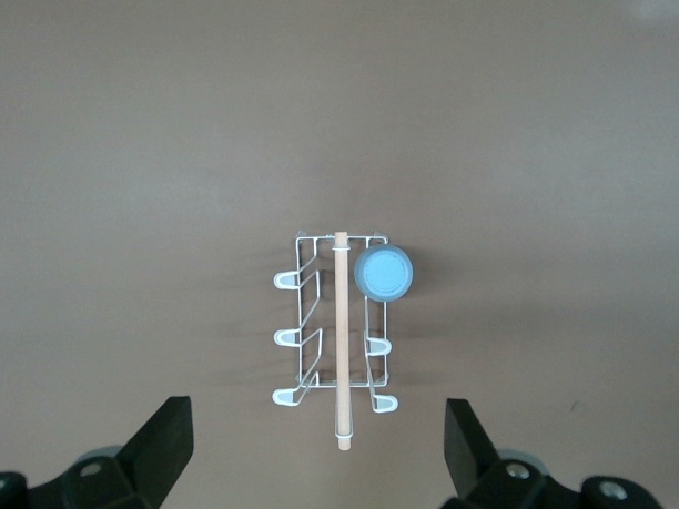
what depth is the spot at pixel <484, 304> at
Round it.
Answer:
approximately 0.65m
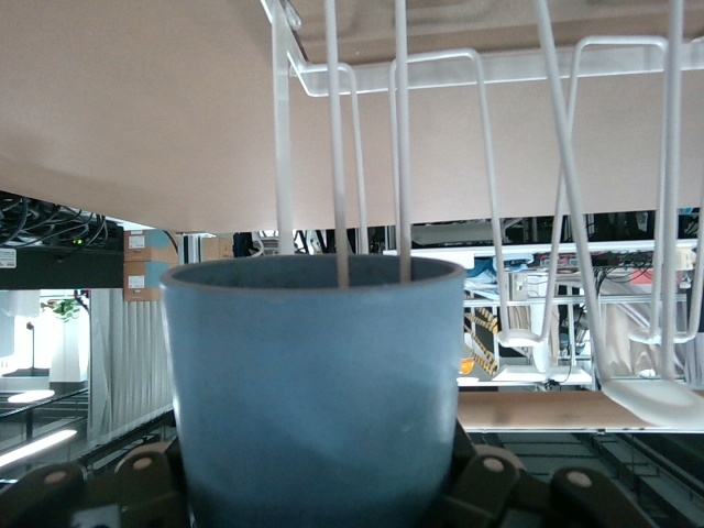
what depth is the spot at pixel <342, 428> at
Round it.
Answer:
approximately 0.08m
